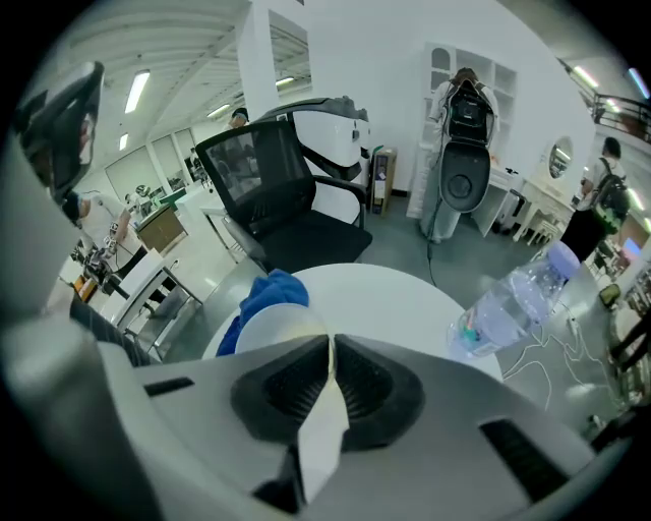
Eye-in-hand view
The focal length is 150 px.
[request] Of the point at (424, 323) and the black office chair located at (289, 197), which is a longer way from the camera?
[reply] the black office chair located at (289, 197)
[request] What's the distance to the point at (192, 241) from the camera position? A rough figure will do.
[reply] 190 cm
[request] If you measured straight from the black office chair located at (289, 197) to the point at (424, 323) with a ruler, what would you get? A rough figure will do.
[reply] 77 cm
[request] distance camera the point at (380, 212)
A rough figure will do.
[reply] 157 cm
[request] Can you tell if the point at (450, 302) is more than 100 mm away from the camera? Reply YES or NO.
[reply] YES
